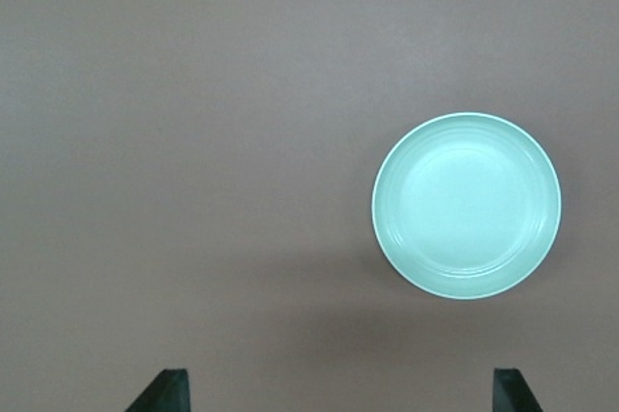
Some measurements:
(1) How much should the hand move in the plane perpendicular to the gripper's axis to point right at the green plate at (467, 206)? I need it in mm.
Solution: 109 mm to the right, then 6 mm up
(2) how far is the green plate at (467, 206) in front of gripper along the direction its pointing
I need it in mm.
Solution: 394 mm
